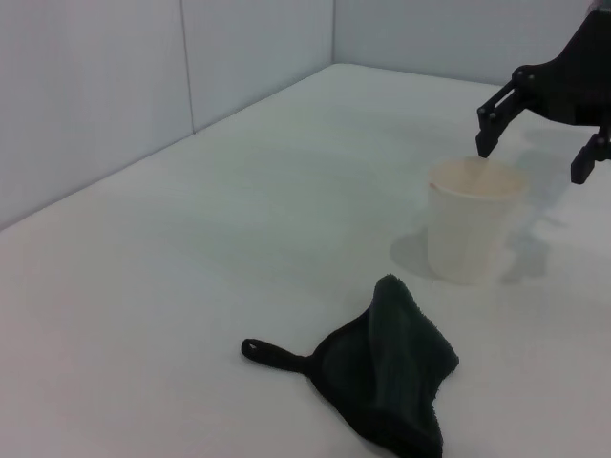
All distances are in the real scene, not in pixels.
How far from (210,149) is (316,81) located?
0.299 meters

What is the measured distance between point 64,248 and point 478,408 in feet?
1.136

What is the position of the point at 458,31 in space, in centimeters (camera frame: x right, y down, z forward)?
(24.2, -30.3, 88.8)

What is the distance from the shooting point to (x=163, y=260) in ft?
1.562

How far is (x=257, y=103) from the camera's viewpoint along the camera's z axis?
2.662 ft

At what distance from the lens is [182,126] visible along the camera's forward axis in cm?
69.1

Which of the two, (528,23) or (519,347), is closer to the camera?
(519,347)

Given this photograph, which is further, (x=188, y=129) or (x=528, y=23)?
(x=528, y=23)

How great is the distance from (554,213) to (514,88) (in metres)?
0.142

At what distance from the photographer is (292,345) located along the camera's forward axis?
1.281 ft

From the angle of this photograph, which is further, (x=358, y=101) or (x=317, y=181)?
(x=358, y=101)

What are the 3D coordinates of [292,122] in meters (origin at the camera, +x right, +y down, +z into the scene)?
(-0.008, -0.141, 0.751)

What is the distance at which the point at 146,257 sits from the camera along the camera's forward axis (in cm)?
48.0

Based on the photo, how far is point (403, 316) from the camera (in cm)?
37.9

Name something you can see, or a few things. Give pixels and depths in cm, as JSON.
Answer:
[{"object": "translucent white cup", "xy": [473, 234], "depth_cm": 42.2}]

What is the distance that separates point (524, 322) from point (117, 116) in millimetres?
431

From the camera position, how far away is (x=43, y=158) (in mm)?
534

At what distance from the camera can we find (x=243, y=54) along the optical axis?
765 mm
